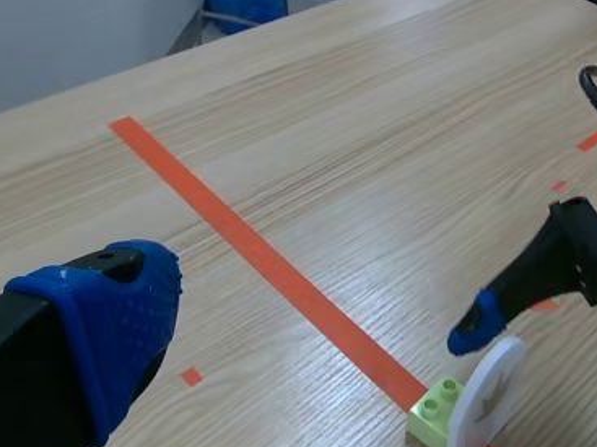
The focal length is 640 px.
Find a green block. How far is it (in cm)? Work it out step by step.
Position in the image: (430, 416)
Endpoints: (424, 442), (441, 380)
Span in the image = sqrt((441 - 424)^2 + (442 - 380)^2) = 64 px
Actual span ≈ 3.3 cm
Depth = focal length * actual span / span in the image = 640 * 3.3 / 64 = 33.0 cm
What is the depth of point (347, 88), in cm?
57.0
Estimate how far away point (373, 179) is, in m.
0.487
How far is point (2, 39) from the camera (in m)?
1.192
